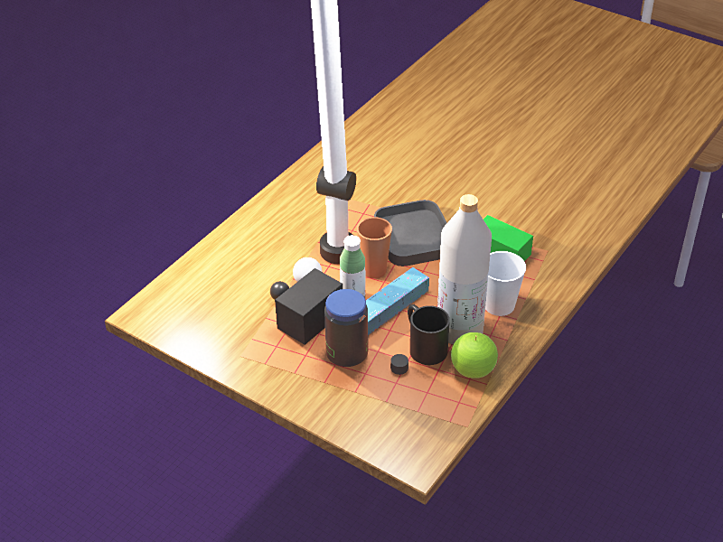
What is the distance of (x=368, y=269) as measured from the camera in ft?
7.448

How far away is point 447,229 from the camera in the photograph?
79.06 inches

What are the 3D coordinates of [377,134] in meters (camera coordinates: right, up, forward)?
(0.036, 0.313, 2.645)

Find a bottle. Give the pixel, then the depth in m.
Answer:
[352, 266], 2.154 m

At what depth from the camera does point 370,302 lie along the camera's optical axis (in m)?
2.184

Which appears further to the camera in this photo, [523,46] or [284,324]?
[523,46]

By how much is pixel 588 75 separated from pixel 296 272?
101.2 cm

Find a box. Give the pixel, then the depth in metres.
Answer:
(305,305), 2.120 metres

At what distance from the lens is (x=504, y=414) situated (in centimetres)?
311.5

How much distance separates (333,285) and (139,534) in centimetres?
104.3

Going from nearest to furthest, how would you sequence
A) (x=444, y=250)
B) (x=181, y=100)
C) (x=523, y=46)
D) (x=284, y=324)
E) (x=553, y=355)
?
(x=444, y=250) < (x=284, y=324) < (x=523, y=46) < (x=553, y=355) < (x=181, y=100)

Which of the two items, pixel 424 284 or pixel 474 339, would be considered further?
pixel 424 284

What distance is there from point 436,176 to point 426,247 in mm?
239

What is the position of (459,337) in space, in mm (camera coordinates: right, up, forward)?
(181, -122, 2135)

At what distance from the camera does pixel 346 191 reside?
219.4 centimetres

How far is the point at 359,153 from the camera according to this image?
2.592 metres

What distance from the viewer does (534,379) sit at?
10.519 ft

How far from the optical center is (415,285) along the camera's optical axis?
2.218m

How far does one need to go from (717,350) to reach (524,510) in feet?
2.672
